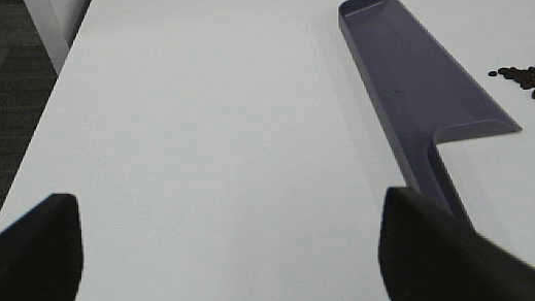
Query: Find the dustpan. Give the pixel, then the depth in centimeters. Return JSON.
Result: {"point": [421, 88], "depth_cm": 51}
